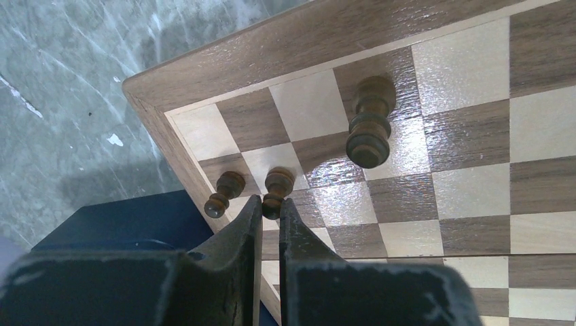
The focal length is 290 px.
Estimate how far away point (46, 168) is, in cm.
27.0
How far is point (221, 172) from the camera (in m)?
0.174
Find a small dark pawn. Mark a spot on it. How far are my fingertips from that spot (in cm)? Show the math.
Where the fingertips would meet: pixel (275, 199), depth: about 14.9 cm
Small dark pawn: pixel (231, 183), depth: about 16.6 cm
Forward = object depth - fingertip depth = 16.6 - 14.9 = 1.7 cm
Right of the fingertips: about -2.5 cm
Down from the fingertips: about -0.7 cm
Total distance = sqrt(forward^2 + right^2 + down^2) = sqrt(1.7^2 + (-2.5)^2 + (-0.7)^2) = 3.1 cm
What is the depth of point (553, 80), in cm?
10.3
